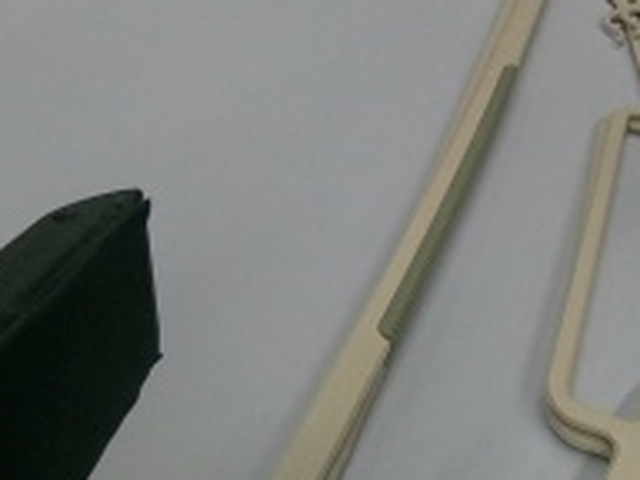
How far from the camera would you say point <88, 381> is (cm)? 8.3cm
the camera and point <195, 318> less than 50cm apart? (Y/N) Y
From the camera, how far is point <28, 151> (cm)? 27.0cm
